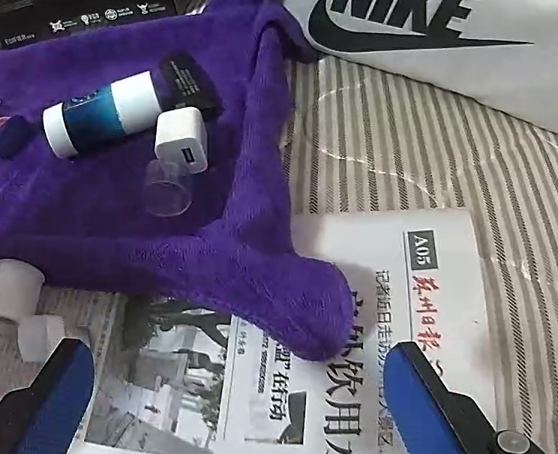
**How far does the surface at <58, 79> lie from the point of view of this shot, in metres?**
0.343

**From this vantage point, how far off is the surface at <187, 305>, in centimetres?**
21.4

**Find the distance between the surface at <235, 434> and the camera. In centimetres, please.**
17.4

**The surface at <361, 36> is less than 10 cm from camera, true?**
No.

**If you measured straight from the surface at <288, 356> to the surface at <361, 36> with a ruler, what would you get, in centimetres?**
20.0

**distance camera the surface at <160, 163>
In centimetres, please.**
23.3

